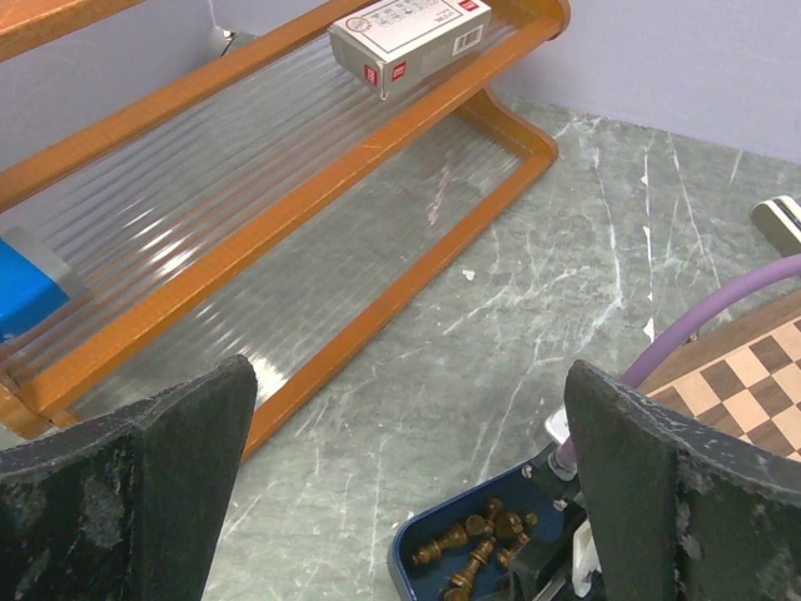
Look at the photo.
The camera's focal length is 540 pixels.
Question: Say whether the arm needs to shift left or right to align with the chessboard at (780,381).
A) left B) right
Answer: B

Question: If the end effector travels 0.09 meters straight along where it's pointed, does it stop short of the chessboard at (780,381)?
A) Yes B) No
Answer: A

